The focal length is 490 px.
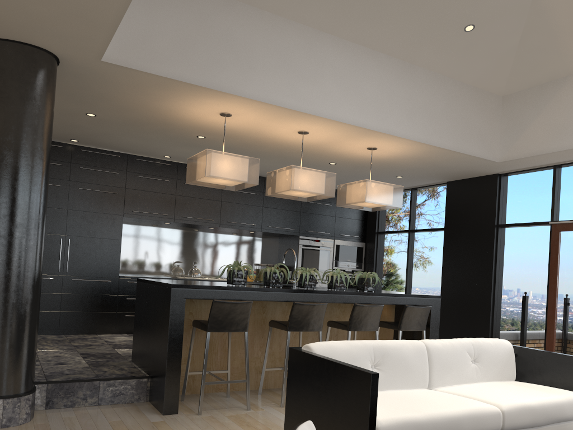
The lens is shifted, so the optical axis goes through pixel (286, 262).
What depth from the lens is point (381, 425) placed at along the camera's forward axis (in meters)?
2.48

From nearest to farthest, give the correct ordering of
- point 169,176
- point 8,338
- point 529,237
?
point 8,338 → point 529,237 → point 169,176

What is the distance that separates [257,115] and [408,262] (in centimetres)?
424

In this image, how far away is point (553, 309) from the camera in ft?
19.4

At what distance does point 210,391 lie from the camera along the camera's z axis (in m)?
4.83

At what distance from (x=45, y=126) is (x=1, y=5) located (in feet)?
2.81

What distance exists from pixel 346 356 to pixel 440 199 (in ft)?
17.1

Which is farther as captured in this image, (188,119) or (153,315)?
(188,119)

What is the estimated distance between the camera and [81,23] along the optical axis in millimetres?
3181

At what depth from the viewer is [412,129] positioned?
5351mm

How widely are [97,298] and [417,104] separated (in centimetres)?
473

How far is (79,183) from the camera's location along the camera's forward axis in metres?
6.57

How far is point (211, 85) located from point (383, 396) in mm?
2874

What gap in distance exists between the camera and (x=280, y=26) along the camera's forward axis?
14.8ft

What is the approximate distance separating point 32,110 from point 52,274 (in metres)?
3.33

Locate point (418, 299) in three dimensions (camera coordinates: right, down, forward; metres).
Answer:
(1.45, 0.41, 5.42)

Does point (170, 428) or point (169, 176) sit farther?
point (169, 176)

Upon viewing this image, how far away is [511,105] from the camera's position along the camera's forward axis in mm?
5982

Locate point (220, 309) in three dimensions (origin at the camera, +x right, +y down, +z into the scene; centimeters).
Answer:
(-55, 40, 414)

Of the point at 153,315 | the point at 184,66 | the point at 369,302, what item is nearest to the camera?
the point at 184,66

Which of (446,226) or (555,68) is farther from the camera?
(446,226)

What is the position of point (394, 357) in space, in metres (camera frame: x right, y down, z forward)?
(0.72, 0.63, 3.29)

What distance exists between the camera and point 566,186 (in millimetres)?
5961
